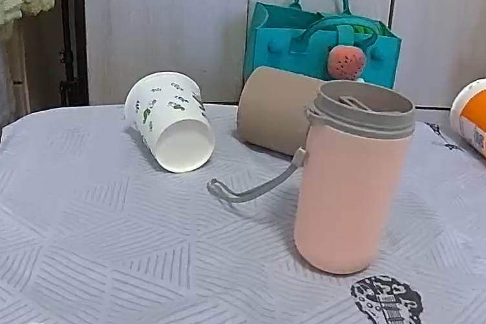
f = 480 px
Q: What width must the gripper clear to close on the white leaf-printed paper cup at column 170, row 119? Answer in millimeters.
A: 65 millimeters
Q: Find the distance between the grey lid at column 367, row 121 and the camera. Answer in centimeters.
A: 24.8 centimeters
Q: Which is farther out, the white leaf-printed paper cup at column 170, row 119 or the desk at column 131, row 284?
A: the white leaf-printed paper cup
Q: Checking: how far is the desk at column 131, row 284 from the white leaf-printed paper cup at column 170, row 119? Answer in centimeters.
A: 15.8 centimeters
